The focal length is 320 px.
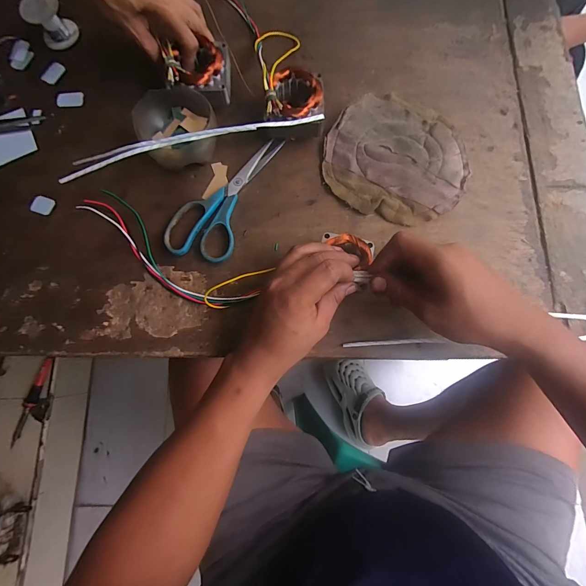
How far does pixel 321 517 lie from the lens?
390 mm

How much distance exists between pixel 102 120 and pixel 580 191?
0.64 m

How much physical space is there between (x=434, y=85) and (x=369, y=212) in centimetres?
21.9

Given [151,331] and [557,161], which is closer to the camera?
[151,331]

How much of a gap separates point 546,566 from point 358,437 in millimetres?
518

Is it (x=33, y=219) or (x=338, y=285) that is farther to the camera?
(x=33, y=219)

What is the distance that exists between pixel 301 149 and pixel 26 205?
1.158ft

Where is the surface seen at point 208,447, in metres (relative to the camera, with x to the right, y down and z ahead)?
(-0.077, 0.141, 0.292)

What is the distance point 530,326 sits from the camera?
259 millimetres

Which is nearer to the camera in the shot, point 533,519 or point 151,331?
point 151,331

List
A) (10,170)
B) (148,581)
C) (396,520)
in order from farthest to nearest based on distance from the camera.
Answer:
(10,170), (396,520), (148,581)

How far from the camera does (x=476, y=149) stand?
41.7 cm

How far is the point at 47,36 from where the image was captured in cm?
44.3

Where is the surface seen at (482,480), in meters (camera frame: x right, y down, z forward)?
(0.257, 0.254, 0.433)

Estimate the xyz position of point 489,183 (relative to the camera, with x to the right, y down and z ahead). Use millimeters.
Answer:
(254, -142, 409)

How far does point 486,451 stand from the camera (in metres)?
0.47

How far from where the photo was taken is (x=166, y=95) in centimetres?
38.7

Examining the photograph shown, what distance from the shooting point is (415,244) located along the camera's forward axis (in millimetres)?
278

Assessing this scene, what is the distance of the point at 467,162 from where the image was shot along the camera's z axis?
409 millimetres

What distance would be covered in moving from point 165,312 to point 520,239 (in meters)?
0.44

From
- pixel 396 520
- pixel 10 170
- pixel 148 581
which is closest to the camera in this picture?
pixel 148 581

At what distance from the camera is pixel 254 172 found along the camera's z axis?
403 millimetres

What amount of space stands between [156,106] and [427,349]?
439 millimetres
